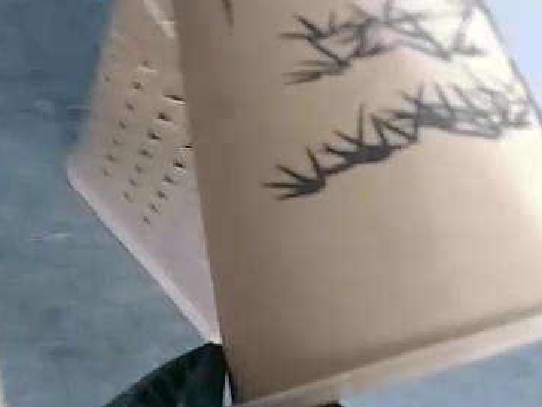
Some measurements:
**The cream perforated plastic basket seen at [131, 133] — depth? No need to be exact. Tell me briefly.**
Somewhere near 29 centimetres.

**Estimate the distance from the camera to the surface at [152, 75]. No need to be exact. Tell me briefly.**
About 25 centimetres.

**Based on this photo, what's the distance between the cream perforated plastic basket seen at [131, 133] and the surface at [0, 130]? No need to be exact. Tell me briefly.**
Just about 10 centimetres.

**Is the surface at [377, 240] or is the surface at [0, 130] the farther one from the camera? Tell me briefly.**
the surface at [0, 130]

